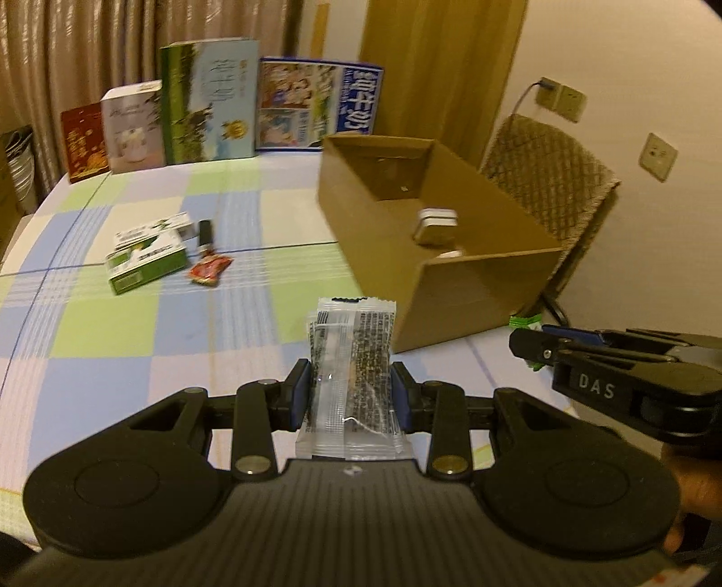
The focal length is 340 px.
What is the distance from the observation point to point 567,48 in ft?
2.007

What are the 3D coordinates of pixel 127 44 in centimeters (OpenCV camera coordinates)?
(-96.6, -104.0, 92.1)

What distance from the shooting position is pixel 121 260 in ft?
1.218

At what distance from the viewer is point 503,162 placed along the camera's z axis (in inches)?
34.93

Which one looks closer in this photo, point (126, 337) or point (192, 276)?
point (126, 337)

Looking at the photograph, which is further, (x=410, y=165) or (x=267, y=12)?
(x=267, y=12)

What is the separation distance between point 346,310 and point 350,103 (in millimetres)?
684

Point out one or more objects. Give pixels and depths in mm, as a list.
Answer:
- checked tablecloth [136, 334]: 330 mm
- red packet [210, 271]: 407 mm
- open cardboard box [474, 289]: 336 mm
- woven cover [551, 180]: 745 mm
- black stick [205, 232]: 473 mm

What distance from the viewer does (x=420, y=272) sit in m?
0.292

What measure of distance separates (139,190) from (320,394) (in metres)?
0.622

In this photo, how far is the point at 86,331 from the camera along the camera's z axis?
1.034 ft

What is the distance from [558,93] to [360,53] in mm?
555

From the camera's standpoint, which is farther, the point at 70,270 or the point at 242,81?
the point at 242,81

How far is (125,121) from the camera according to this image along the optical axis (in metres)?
0.518

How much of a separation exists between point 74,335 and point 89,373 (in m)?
0.068

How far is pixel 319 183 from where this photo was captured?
0.554 m

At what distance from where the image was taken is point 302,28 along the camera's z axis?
1.137 meters

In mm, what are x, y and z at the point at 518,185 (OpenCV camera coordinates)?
(472, -288, 849)
